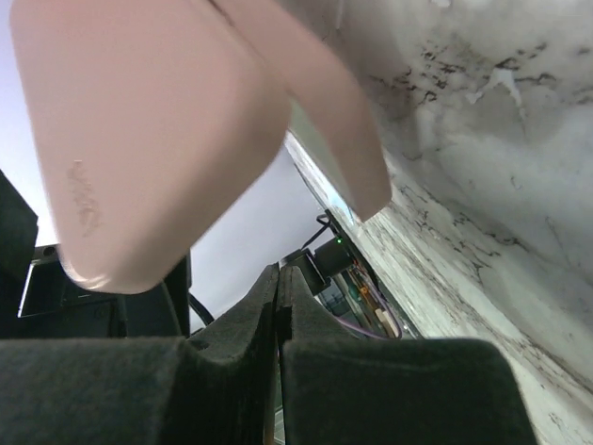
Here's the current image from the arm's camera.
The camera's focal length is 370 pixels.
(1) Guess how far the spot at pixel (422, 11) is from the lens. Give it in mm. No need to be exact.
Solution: 71 mm
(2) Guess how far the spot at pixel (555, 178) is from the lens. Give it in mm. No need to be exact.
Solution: 64 mm
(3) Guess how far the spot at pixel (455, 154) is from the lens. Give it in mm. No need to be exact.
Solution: 94 mm
